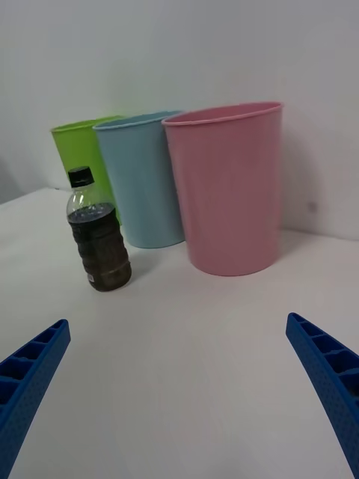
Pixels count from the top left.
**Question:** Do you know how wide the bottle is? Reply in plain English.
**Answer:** Edge to edge, the bottle spans 6.6 centimetres.

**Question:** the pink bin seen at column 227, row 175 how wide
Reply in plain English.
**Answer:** The real width of the pink bin seen at column 227, row 175 is roughly 14.2 centimetres.

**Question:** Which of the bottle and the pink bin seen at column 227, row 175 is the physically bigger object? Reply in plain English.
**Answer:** Comparing the bottle and the pink bin seen at column 227, row 175, the one that measures more along its longest axis is the pink bin.

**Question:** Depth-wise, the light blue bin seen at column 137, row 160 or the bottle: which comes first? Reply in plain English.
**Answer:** Weighing the light blue bin seen at column 137, row 160 against the bottle for camera distance, the nearer is the bottle.

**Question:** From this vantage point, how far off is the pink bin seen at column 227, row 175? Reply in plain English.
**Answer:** The pink bin seen at column 227, row 175 sits 37.0 centimetres from the camera.

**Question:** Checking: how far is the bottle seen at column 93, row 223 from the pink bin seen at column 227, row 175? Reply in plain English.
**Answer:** distance from the bottle seen at column 93, row 223 to the pink bin seen at column 227, row 175 is roughly 18.7 centimetres

